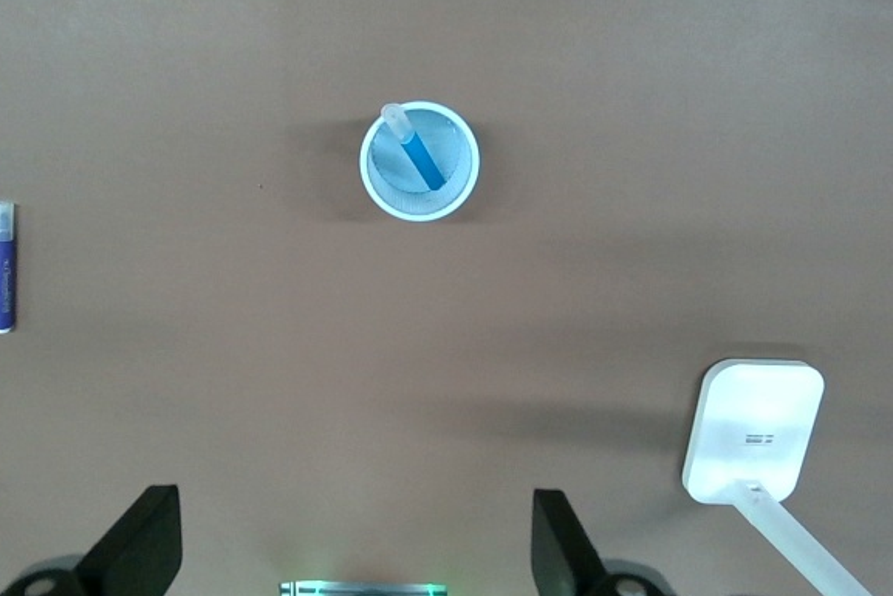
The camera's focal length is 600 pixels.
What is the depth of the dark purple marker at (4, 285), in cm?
60.0
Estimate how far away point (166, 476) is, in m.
0.65
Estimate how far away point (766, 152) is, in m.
0.55
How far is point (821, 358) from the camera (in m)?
0.61
